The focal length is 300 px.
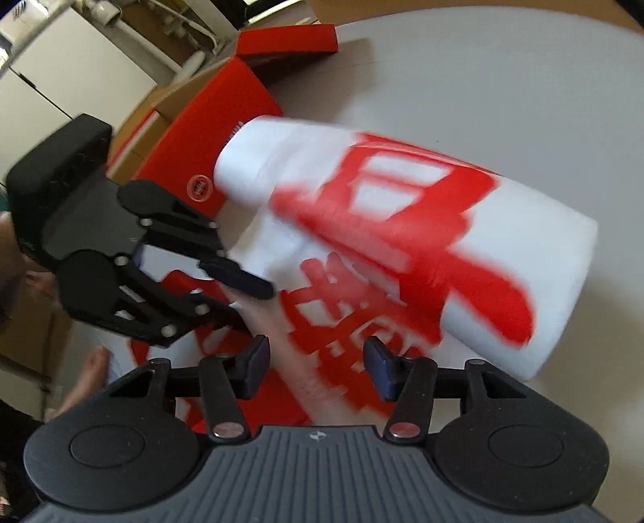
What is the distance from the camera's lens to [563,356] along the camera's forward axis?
11.3 centimetres

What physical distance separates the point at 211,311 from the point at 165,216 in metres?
0.071

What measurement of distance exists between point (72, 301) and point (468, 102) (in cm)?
33.1

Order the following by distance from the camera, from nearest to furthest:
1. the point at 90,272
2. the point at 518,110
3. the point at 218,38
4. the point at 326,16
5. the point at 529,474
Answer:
the point at 529,474 → the point at 90,272 → the point at 518,110 → the point at 326,16 → the point at 218,38

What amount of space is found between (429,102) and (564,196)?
158 millimetres

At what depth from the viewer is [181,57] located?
1.239 m

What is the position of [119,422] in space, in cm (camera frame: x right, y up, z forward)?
(-4.4, -3.4, 5.1)

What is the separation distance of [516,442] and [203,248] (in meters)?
0.191

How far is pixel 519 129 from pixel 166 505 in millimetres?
279

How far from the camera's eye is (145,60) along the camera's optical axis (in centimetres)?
116.3

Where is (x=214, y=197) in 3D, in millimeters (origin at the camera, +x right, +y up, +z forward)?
(-114, 83, 322)

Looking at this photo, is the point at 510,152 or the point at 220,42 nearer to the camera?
the point at 510,152

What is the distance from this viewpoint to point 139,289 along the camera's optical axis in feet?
0.496

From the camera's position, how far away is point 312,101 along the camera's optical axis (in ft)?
1.124

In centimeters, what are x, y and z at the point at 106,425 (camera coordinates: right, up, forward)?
(-4.6, -3.4, 4.8)

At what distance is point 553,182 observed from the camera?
14.8 cm

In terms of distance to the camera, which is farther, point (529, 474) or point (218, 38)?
point (218, 38)

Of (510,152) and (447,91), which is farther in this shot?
(447,91)

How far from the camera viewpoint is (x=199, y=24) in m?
1.097

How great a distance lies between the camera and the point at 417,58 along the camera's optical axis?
283 mm

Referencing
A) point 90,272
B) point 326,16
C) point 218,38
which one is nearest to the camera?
point 90,272

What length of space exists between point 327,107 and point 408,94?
0.101 metres

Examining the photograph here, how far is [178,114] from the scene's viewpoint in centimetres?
44.1
